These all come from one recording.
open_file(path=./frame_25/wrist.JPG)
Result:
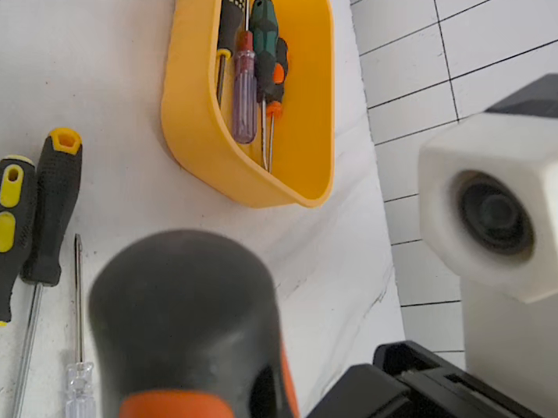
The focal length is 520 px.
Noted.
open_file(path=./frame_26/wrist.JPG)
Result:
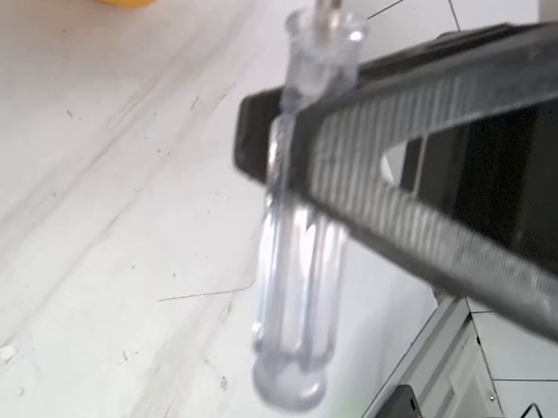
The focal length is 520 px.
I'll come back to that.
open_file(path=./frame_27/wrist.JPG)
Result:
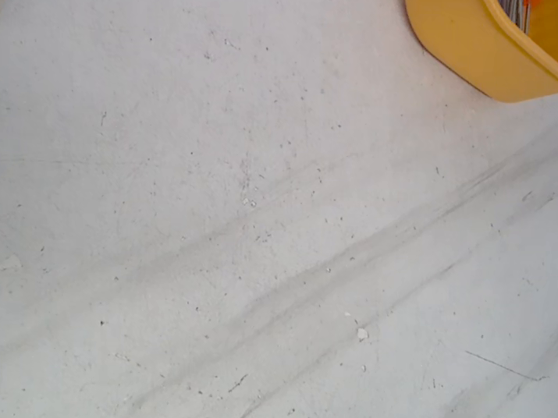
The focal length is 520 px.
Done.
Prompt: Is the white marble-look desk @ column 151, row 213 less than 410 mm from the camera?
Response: Yes.

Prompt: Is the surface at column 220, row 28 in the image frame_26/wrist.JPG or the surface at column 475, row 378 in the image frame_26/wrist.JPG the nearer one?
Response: The surface at column 220, row 28 in the image frame_26/wrist.JPG is nearer the lens.

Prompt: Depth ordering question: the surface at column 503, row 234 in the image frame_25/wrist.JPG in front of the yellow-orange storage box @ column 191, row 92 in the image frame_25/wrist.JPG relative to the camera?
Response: Yes.

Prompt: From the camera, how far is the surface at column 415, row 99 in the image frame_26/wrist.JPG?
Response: The camera is 93 mm from the surface at column 415, row 99 in the image frame_26/wrist.JPG.

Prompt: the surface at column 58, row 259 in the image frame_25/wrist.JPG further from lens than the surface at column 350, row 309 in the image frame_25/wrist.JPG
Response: No.

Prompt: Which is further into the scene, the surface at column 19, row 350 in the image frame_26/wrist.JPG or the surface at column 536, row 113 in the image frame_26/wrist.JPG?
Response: It's the surface at column 19, row 350 in the image frame_26/wrist.JPG.

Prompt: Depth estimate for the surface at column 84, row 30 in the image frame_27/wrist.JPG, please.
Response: The surface at column 84, row 30 in the image frame_27/wrist.JPG sits about 237 mm away.

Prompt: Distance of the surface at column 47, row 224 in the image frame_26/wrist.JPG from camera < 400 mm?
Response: Yes.

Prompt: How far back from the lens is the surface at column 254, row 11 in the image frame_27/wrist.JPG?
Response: I'd estimate 304 mm.

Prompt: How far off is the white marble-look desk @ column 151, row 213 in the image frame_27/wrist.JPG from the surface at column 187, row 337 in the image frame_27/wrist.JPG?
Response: It's about 60 mm.

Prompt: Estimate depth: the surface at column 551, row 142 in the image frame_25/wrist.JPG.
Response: Estimated at 112 mm.

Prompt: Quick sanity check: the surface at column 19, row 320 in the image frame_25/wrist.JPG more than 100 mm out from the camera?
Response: Yes.

